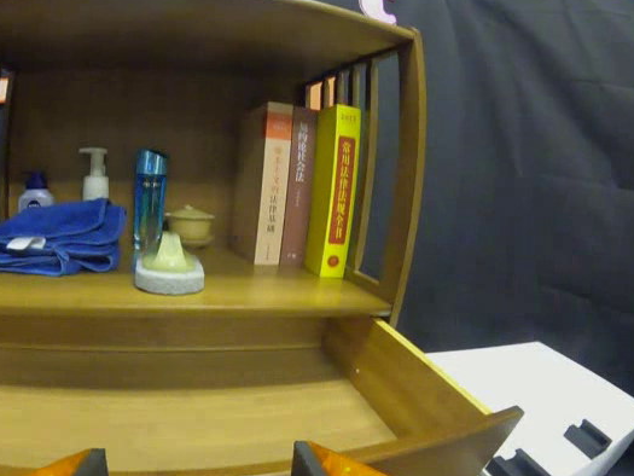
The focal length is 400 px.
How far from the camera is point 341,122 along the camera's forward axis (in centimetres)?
54.1

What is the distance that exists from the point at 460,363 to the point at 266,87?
68.9 centimetres

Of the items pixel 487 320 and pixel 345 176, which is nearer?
pixel 345 176

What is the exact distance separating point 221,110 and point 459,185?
790mm

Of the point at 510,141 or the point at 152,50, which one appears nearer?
the point at 152,50

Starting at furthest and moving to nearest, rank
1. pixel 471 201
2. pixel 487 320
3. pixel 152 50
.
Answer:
pixel 487 320, pixel 471 201, pixel 152 50

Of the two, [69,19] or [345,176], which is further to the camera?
[345,176]

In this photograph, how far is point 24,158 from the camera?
0.55 meters

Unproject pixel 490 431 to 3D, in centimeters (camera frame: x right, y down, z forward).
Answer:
(15.2, 15.9, 25.7)

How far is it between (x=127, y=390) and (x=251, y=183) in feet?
1.32

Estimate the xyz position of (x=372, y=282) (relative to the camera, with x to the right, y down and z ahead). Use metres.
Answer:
(0.074, 0.063, 0.515)

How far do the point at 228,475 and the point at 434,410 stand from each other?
0.26 metres

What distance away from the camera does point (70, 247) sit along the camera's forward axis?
399 millimetres

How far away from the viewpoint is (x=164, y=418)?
340 millimetres

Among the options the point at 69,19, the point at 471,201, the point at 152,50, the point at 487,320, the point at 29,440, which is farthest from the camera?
the point at 487,320

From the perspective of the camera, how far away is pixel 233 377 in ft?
1.48

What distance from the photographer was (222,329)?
1.644 ft

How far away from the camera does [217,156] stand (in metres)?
0.71

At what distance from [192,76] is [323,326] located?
55.6 cm

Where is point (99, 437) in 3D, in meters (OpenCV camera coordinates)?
(-0.194, 0.214, 0.283)

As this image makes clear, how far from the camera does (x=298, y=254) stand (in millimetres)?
614

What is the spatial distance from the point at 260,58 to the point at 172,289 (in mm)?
462

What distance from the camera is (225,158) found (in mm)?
717
